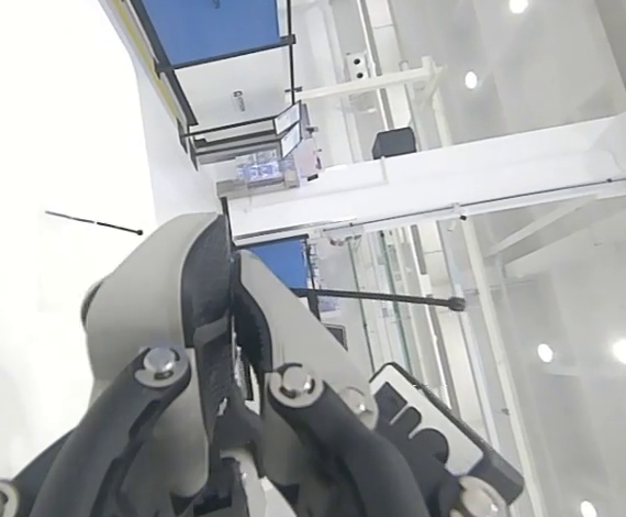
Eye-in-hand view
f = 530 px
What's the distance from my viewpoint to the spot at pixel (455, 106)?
518 centimeters.
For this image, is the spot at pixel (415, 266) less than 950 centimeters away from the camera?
Yes.
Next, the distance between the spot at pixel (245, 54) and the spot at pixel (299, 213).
157 centimeters.
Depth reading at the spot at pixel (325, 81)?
509 centimeters.
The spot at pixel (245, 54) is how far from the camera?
346 centimeters.
